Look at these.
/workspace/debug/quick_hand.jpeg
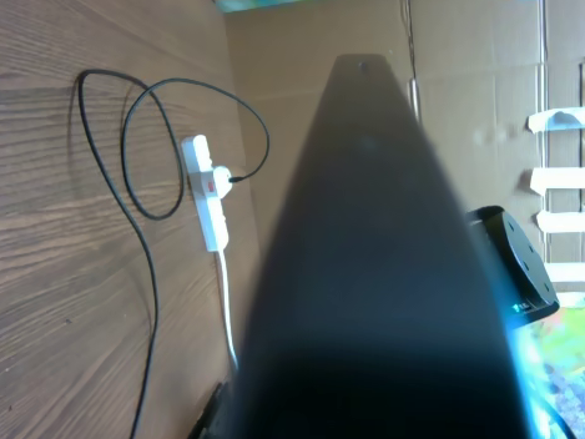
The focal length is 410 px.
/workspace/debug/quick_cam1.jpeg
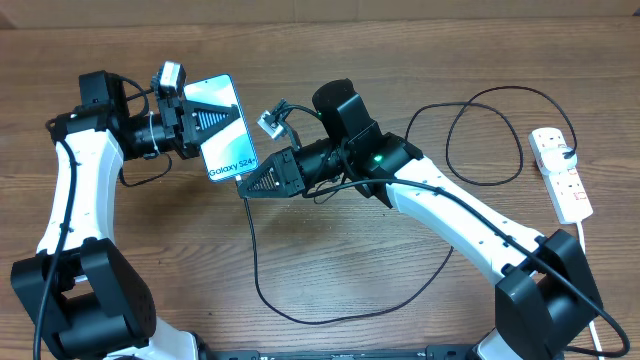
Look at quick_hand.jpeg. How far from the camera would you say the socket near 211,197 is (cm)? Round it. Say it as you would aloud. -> Seventy-two centimetres
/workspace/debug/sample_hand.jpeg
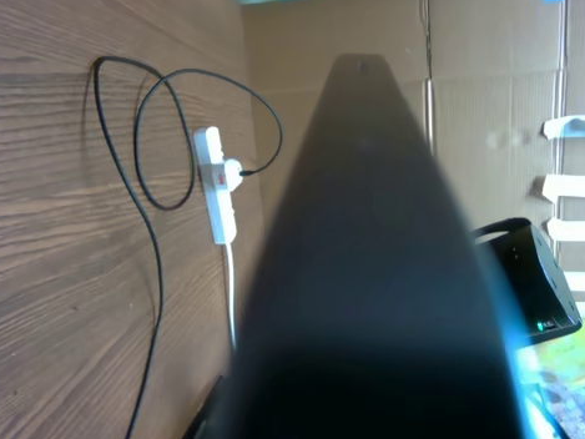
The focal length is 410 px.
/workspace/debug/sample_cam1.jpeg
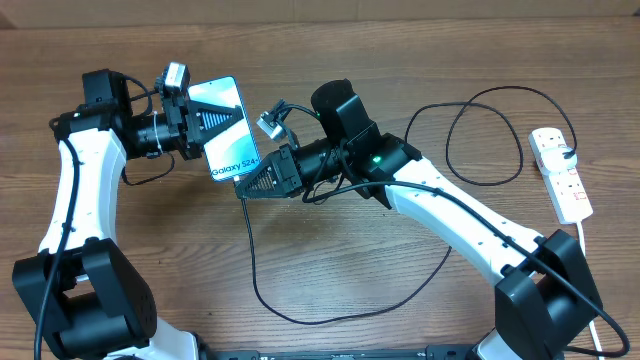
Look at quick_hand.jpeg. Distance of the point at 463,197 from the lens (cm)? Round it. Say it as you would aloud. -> Ninety-nine centimetres
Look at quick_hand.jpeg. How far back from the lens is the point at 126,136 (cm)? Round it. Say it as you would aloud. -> Fifty-three centimetres
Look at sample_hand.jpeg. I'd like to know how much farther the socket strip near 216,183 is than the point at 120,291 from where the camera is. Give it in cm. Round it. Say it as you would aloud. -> Twenty-three centimetres
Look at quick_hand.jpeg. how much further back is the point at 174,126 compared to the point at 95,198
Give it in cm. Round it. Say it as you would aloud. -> Twenty-one centimetres
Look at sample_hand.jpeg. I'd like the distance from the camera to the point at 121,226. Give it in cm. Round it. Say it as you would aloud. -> Forty-eight centimetres
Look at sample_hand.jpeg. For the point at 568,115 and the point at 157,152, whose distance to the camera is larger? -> The point at 568,115
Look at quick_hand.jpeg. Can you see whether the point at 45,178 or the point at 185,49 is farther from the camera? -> The point at 185,49
